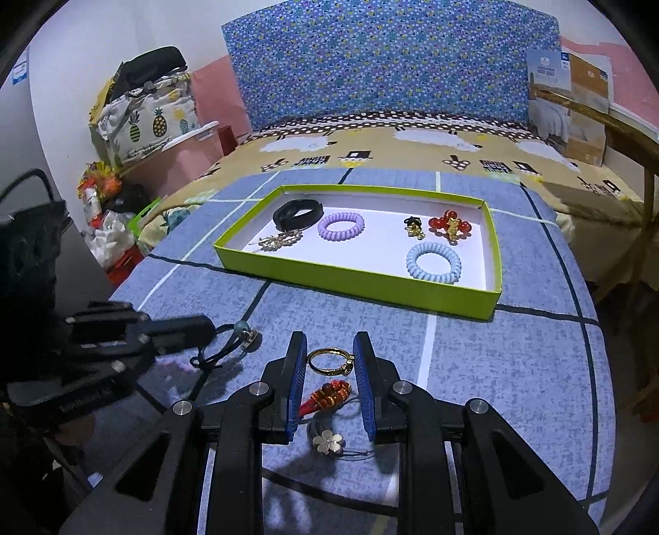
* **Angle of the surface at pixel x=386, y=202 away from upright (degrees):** 14
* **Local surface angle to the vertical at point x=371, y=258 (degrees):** 89
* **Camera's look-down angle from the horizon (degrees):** 41
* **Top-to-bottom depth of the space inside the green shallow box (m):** 0.030
